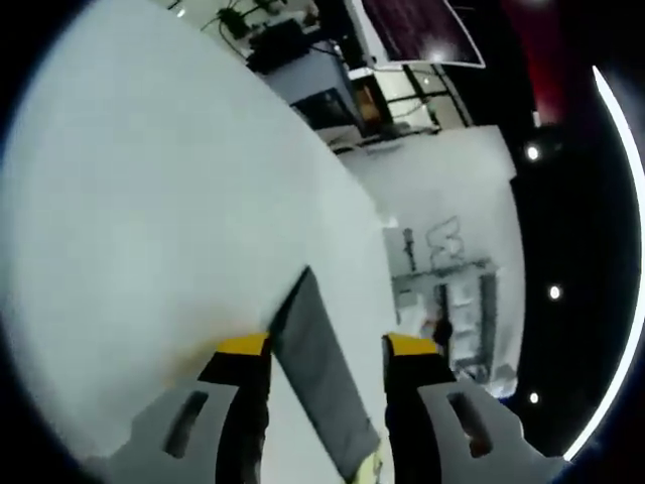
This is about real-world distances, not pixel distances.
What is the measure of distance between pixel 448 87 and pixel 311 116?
2.748m

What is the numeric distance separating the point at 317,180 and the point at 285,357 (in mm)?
257

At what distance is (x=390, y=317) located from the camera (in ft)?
2.718

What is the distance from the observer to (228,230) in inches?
5.34

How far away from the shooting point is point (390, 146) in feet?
7.076

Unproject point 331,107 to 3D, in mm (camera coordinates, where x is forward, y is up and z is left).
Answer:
(1804, 1320, -33)

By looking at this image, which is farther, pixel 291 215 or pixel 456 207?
pixel 456 207

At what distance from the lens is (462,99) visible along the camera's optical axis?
2.514 meters

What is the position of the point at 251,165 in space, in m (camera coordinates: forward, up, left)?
(0.172, 0.067, 0.067)

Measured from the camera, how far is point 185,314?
9.1 cm

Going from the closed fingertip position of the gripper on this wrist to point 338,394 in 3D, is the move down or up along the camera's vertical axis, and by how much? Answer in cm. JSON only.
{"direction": "down", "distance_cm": 15.1}

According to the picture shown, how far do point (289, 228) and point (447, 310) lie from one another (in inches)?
90.42

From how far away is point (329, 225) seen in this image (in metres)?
0.333

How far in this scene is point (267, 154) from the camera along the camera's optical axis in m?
0.200

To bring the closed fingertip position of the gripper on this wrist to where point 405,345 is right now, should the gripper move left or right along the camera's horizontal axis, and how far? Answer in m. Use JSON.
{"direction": "right", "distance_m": 0.040}

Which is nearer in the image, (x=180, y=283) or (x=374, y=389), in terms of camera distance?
(x=180, y=283)

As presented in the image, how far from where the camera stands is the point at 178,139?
9.9 centimetres

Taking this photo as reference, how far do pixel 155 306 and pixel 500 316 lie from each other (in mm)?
3277

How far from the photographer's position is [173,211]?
9.5cm

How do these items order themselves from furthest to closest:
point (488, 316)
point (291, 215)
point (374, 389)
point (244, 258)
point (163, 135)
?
point (488, 316) > point (374, 389) > point (291, 215) > point (244, 258) > point (163, 135)

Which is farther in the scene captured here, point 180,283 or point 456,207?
point 456,207

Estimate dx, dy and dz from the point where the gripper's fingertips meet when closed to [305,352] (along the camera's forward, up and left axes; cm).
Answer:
(6.5, -5.6, 1.9)

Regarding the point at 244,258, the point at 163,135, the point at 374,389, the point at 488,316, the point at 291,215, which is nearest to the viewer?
the point at 163,135

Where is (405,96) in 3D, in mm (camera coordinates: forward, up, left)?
(2893, 2517, -1342)

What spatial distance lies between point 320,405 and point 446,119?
389.4 cm

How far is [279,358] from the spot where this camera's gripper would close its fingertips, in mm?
61

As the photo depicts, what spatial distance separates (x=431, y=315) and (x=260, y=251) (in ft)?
9.261
